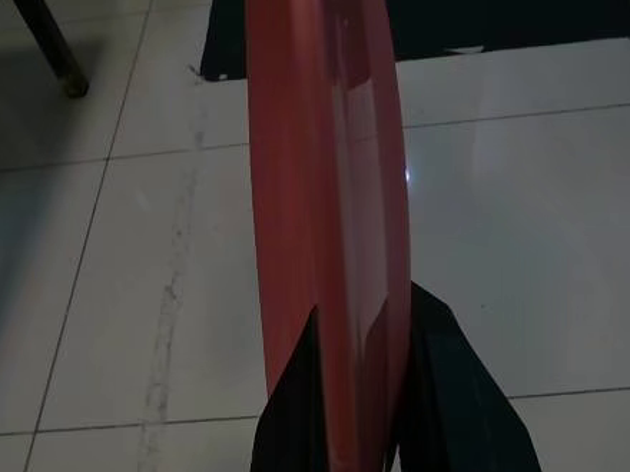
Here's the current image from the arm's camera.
**Question:** At what distance from the camera does the surface at [141, 343] appear?
A: 1.674 metres
B: 0.922 metres
**Answer:** B

**Question:** From where the camera sits, does the surface at [257, 139] lie nearer than the surface at [602, 253]?
A: No
B: Yes
**Answer:** B

**Question:** Estimate the distance between the camera and the surface at [30, 348].
A: 1.610 metres
B: 0.941 metres
C: 2.756 metres
**Answer:** B

**Question:** Calculate the distance from the surface at [483, 401] to the surface at [257, 139].
A: 0.100 metres
B: 0.172 metres
**Answer:** A

**Question:** how far is the surface at [602, 253] from the surface at [30, 348] in real life
A: 0.188 metres
B: 0.543 metres
C: 0.922 metres
D: 0.319 metres
**Answer:** C

